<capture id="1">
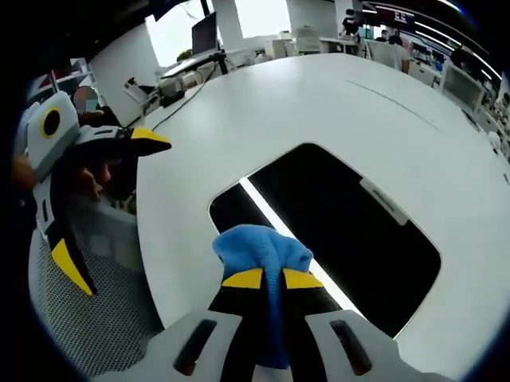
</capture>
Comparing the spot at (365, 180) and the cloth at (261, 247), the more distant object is the spot at (365, 180).
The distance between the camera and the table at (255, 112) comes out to 30 centimeters.
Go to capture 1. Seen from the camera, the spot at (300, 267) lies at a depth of 12 centimeters.
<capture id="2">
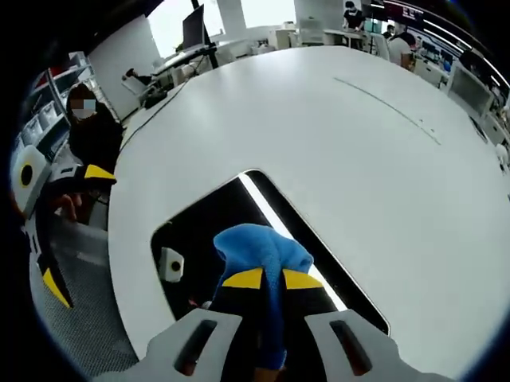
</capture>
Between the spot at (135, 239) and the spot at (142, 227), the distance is 2 centimeters.
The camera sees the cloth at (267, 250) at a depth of 12 centimeters.
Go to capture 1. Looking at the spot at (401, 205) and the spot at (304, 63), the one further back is the spot at (304, 63).
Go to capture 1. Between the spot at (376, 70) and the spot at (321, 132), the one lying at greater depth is the spot at (376, 70).
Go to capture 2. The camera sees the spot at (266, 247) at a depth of 12 centimeters.
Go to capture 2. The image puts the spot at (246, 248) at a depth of 13 centimeters.
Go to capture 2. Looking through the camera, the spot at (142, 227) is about 18 centimeters away.
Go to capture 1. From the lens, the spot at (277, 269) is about 11 centimeters away.
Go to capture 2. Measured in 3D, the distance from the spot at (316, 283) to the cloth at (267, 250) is 5 centimeters.
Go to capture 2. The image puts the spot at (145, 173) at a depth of 24 centimeters.
